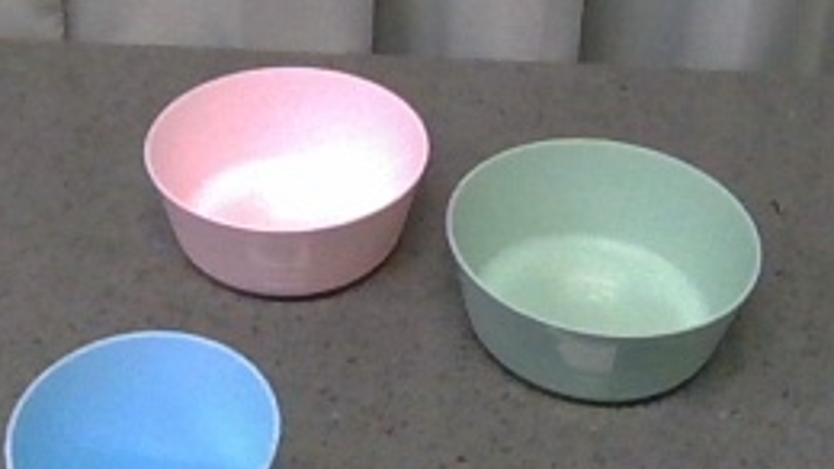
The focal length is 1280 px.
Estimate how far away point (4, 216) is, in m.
0.575
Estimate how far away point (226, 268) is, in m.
0.522
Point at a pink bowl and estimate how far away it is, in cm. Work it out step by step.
Pixel: (290, 171)
Edges: (152, 181), (418, 181)
Apparent span = 418 - 152 = 266 px
Actual span ~ 11.4 cm
Distance = focal length * actual span / apparent span = 1280 * 11.4 / 266 = 54.9 cm
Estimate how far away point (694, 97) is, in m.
0.665
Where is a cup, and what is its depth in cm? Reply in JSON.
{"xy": [145, 438], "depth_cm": 40.8}
